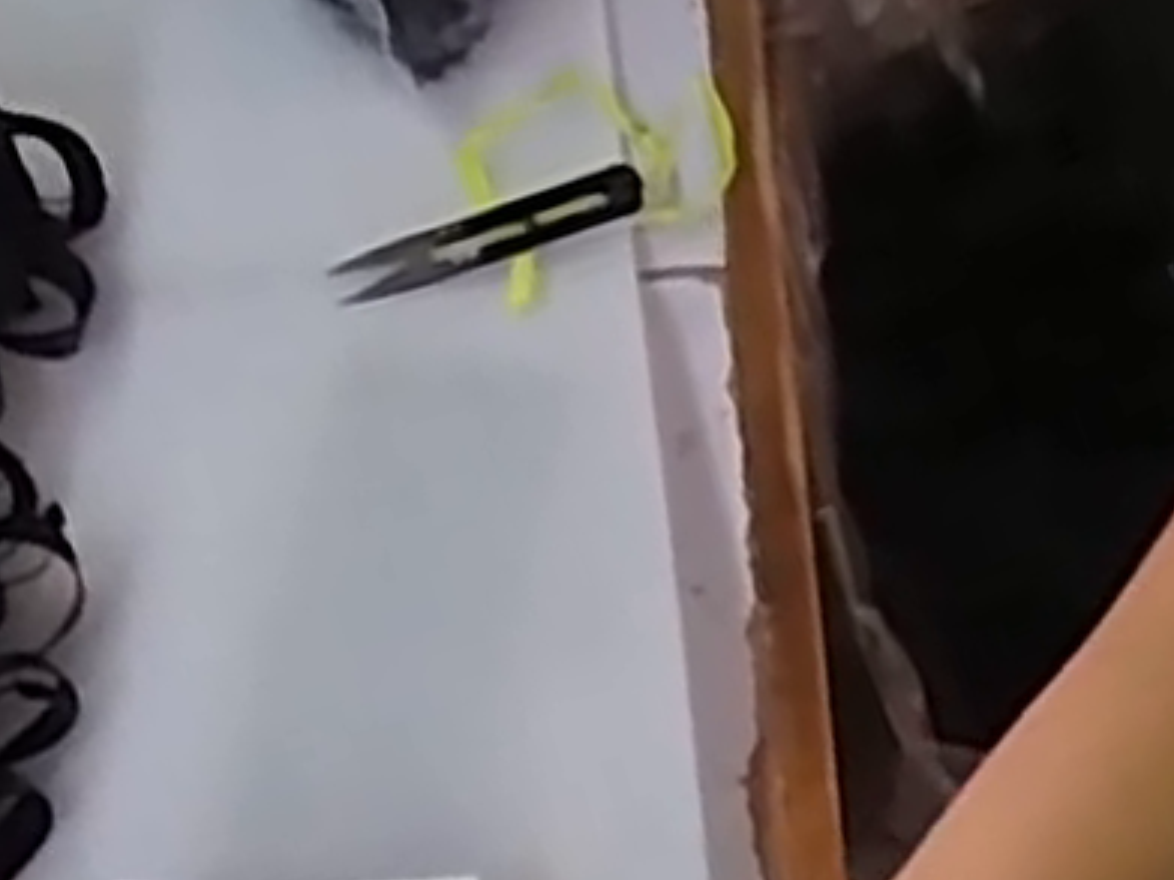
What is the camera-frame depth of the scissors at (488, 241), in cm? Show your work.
Opposite edges: (341, 287), (646, 183)
True span across the view: about 10.3 cm
Span in pixels = sqrt((646 - 341)^2 + (287 - 183)^2) = 322 px
Focal length: about 2100 px
Depth = focal length * true span / span in pixels = 2100 * 10.3 / 322 = 67.2 cm
